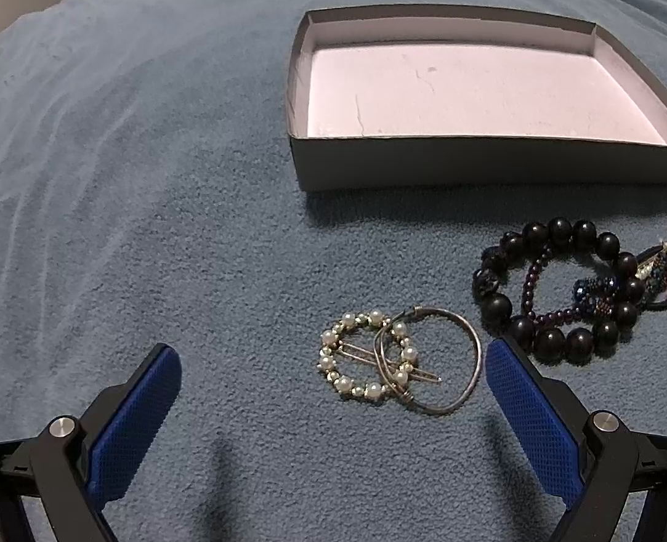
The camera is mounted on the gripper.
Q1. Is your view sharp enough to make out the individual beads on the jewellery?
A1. Yes, it's reasonably sharp.

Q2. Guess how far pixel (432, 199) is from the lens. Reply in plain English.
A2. It's about 0.195 m away.

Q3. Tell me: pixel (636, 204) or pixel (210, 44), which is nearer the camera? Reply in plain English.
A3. Should be pixel (636, 204).

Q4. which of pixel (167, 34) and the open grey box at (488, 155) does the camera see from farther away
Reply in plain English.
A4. Pixel (167, 34), it's more distant.

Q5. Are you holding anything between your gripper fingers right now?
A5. No, nothing is gripped.

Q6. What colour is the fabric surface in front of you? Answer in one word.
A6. Blue

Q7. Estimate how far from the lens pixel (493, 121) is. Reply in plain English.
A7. Its depth is about 0.223 m.

